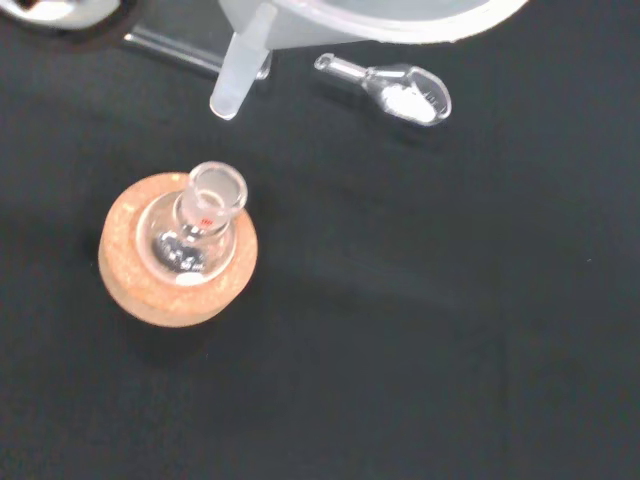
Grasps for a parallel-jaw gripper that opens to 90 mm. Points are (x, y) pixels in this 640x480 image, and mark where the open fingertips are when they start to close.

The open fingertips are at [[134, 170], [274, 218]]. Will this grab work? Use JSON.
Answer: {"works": true}

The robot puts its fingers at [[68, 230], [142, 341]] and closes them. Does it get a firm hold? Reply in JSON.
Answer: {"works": false, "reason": "slips"}

